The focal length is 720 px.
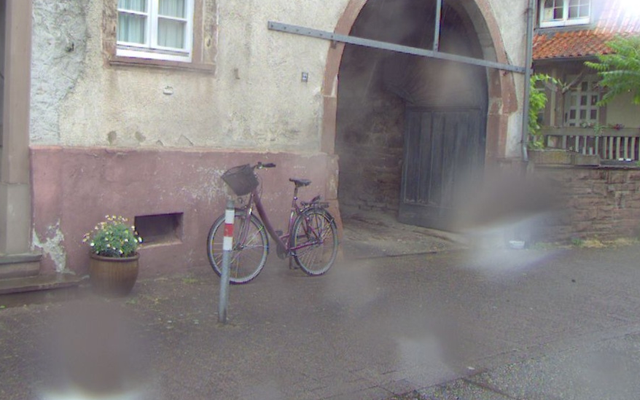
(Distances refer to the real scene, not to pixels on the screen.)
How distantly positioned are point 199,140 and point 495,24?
5.88 metres

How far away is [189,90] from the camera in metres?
7.08

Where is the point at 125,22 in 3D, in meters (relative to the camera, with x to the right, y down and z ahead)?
(-1.91, -1.68, 6.80)

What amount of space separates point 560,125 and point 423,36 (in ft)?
30.3

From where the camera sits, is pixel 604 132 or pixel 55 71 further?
pixel 604 132

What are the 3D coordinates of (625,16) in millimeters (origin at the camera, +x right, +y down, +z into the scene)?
(8136, -4826, 21074)

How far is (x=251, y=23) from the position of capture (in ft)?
24.9

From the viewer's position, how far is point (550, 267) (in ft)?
31.5

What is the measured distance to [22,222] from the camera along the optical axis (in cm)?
590

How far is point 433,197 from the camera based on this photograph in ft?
40.1

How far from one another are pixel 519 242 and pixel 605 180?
2.86 meters

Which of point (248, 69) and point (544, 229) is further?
point (544, 229)

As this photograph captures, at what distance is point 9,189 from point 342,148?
8413 millimetres

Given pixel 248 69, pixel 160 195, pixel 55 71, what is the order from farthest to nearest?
pixel 248 69 → pixel 160 195 → pixel 55 71

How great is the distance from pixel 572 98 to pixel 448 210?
11291 millimetres

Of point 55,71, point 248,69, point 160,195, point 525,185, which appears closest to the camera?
point 55,71

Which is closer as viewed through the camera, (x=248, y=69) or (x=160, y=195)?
(x=160, y=195)

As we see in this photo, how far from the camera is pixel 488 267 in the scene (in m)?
9.15

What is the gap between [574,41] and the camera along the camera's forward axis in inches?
800

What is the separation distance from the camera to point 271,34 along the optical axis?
7866 mm

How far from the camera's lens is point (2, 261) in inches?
225

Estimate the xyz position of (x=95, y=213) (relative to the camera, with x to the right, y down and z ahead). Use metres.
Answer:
(-2.06, 0.13, 6.35)

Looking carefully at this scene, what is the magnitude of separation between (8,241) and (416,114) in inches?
311
